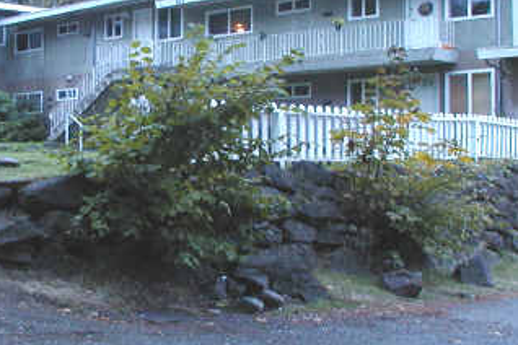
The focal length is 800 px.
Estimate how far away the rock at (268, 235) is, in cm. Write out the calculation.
Opposite edges: (254, 234), (283, 234)
Physical size ≈ 35.1 cm
Apparent size = 283 − 254 = 29 px
Depth = focal length × physical size ÷ apparent size = 800 × 35.1 ÷ 29 = 968.3 cm
